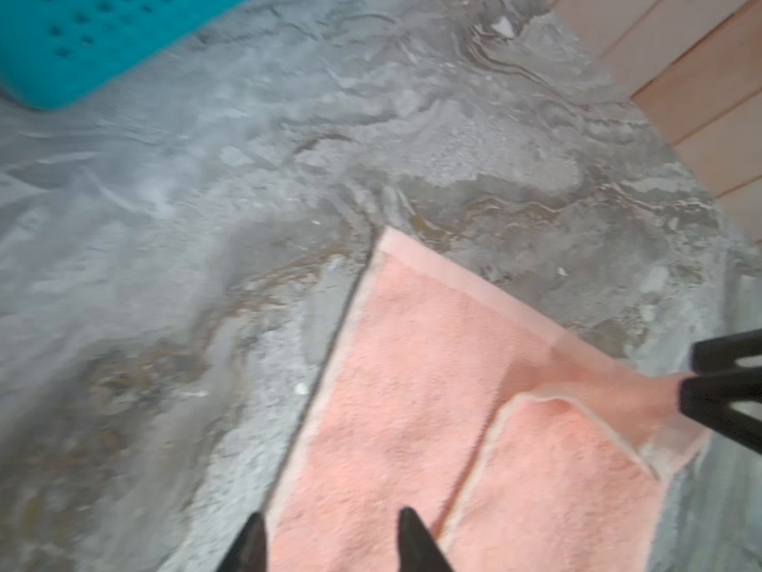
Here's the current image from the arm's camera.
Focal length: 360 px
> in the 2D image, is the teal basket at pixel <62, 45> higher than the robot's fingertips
Yes.
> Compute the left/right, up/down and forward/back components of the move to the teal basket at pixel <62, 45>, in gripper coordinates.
10.3 cm left, 11.7 cm up, 11.2 cm forward.
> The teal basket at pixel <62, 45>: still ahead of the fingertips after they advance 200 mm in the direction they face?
No.
